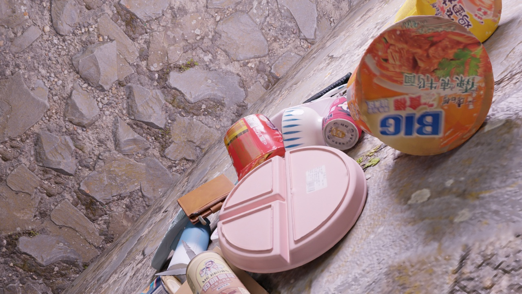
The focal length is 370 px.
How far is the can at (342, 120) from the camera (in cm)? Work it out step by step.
Opposite edges: (331, 104), (352, 147)
True size parallel to the image plane: about 8.5 cm
Apparent size = sqrt((352 - 331)^2 + (147 - 104)^2) = 48 px
Depth = focal length * true size / apparent size = 370 * 8.5 / 48 = 65.5 cm
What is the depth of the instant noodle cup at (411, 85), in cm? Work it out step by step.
Opposite edges: (347, 84), (494, 83)
True size parallel to the image plane: about 17.9 cm
Apparent size = sqrt((494 - 347)^2 + (84 - 83)^2) = 147 px
Depth = focal length * true size / apparent size = 370 * 17.9 / 147 = 45.1 cm
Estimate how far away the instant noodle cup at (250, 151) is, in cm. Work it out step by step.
Opposite edges: (231, 160), (281, 132)
True size parallel to the image plane: about 11.8 cm
Apparent size = sqrt((281 - 231)^2 + (160 - 132)^2) = 57 px
Depth = focal length * true size / apparent size = 370 * 11.8 / 57 = 76.6 cm
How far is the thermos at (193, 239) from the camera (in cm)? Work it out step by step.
Opposite edges: (207, 218), (179, 279)
True size parallel to the image plane: about 14.1 cm
Apparent size = sqrt((207 - 179)^2 + (279 - 218)^2) = 67 px
Depth = focal length * true size / apparent size = 370 * 14.1 / 67 = 77.9 cm
